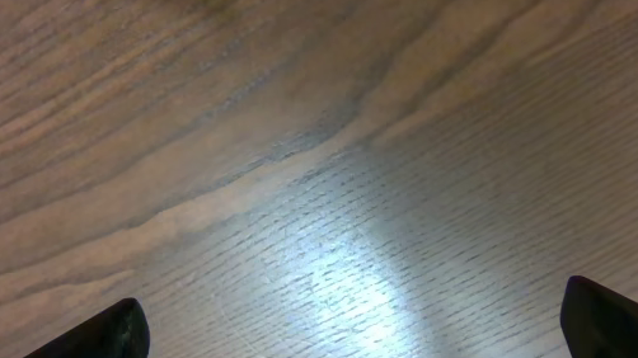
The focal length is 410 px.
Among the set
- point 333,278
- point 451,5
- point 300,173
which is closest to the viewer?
point 451,5

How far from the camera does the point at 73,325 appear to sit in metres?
0.225

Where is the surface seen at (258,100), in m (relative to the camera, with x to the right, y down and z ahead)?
(-0.026, -0.035, 0.185)

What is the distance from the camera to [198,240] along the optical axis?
20.8cm

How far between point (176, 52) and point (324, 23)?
0.211 ft

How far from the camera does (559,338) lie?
232 millimetres

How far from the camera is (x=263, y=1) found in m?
0.171

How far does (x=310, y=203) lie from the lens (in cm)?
20.2

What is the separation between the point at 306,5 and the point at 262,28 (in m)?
0.021

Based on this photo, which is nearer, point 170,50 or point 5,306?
point 170,50

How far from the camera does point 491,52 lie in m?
0.178

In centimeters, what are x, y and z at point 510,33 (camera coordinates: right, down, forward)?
(8.4, -6.4, 17.5)

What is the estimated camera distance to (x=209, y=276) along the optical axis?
0.706ft

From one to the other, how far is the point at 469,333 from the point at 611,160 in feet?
0.390

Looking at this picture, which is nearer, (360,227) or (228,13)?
(228,13)

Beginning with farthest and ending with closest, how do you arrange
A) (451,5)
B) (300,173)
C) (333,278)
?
(333,278)
(300,173)
(451,5)

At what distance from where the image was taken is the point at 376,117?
18.8 centimetres

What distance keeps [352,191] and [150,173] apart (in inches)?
3.74

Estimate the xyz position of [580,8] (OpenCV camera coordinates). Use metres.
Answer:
(0.114, -0.075, 0.171)

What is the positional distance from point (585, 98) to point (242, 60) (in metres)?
0.158

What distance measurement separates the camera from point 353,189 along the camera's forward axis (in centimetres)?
20.0

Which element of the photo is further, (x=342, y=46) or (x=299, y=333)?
(x=299, y=333)

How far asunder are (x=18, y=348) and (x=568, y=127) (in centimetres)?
30.6
